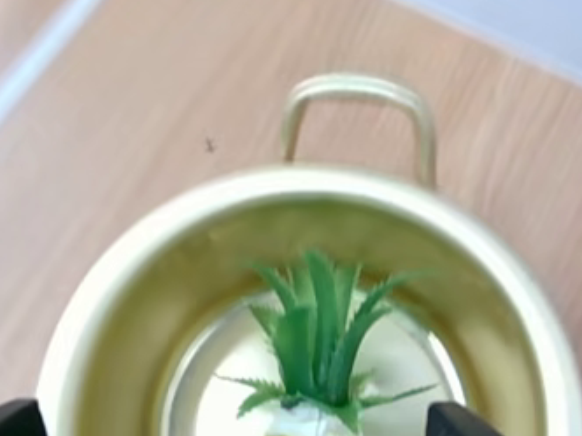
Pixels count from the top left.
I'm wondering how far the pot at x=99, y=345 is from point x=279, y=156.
About 13.0 cm
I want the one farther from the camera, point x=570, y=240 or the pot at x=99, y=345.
Point x=570, y=240
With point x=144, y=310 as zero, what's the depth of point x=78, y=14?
About 11.6 cm
